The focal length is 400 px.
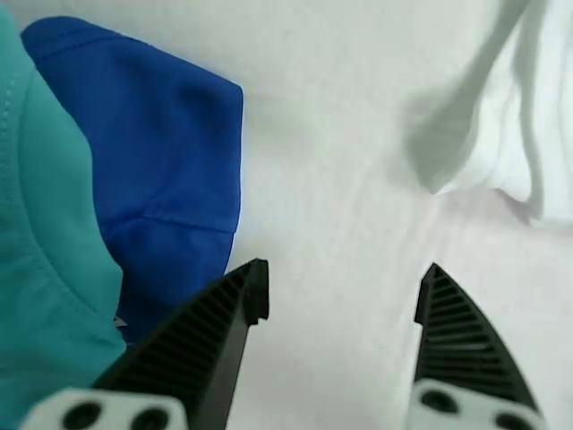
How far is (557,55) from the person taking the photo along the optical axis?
15.1 cm

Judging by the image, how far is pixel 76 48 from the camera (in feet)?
0.47

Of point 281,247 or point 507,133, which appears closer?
point 507,133

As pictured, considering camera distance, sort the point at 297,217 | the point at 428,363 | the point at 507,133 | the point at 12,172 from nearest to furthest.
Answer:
the point at 428,363
the point at 12,172
the point at 507,133
the point at 297,217

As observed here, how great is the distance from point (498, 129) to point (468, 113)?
1.7cm

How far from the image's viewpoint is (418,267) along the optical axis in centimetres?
18.8

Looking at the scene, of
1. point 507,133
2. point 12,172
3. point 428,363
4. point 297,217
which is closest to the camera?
point 428,363

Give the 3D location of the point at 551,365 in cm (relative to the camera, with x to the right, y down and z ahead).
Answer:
(13.5, 7.6, 20.5)

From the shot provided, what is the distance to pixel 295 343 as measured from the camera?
0.679 ft

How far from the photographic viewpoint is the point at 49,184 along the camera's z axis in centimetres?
12.9

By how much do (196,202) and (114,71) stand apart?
0.06 m

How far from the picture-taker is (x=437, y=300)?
10.7 centimetres

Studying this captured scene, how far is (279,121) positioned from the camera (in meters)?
0.17

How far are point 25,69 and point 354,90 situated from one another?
113mm

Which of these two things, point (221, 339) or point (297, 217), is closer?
point (221, 339)

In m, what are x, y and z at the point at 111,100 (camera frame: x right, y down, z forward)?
(-0.063, -0.041, 0.146)

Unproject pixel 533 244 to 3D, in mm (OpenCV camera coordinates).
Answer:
(111, 13, 182)

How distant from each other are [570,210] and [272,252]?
0.12 metres

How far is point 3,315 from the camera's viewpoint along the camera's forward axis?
0.421ft

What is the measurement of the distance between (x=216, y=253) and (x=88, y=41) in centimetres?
9.4

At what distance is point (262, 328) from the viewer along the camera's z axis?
0.673ft

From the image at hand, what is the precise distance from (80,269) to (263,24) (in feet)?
0.37

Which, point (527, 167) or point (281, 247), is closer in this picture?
point (527, 167)
